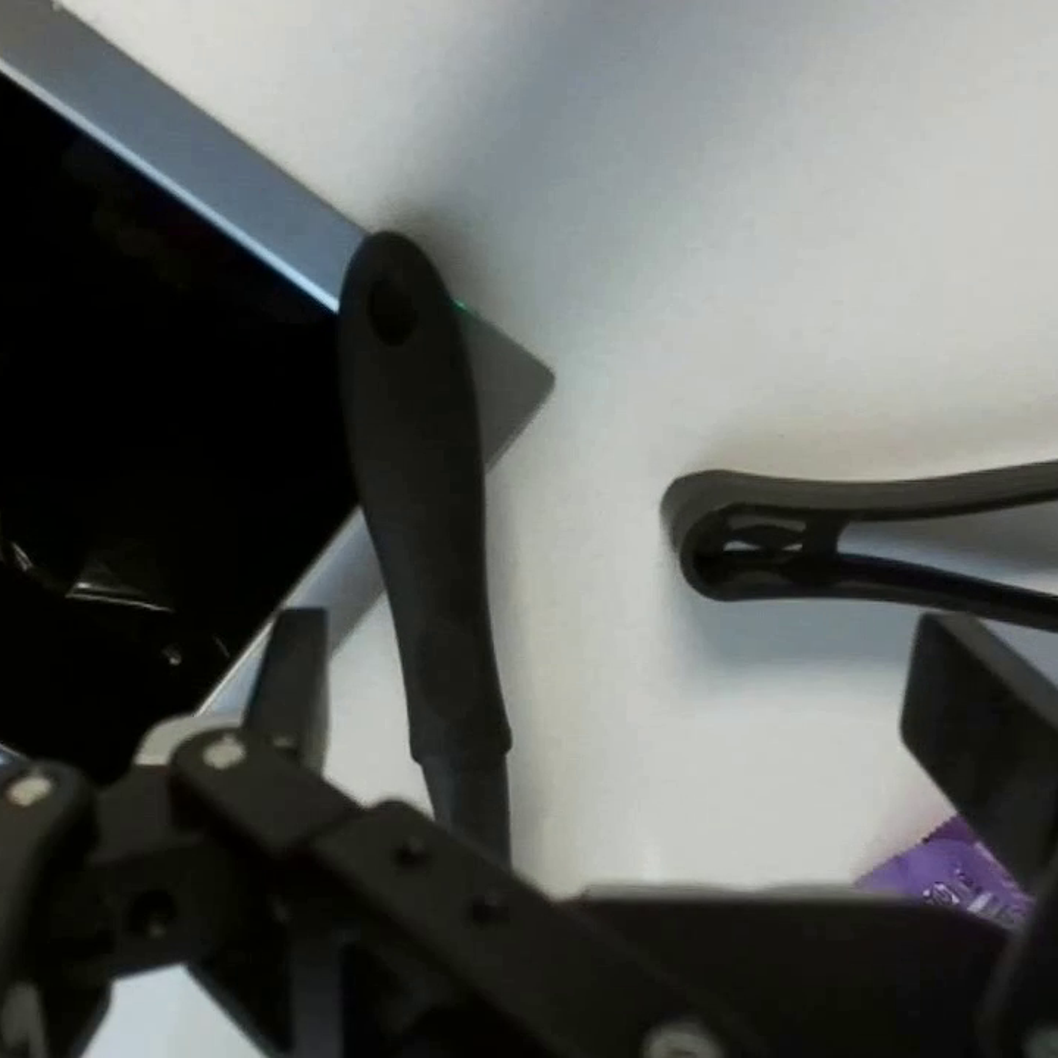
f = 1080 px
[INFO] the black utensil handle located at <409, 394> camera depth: 229 mm
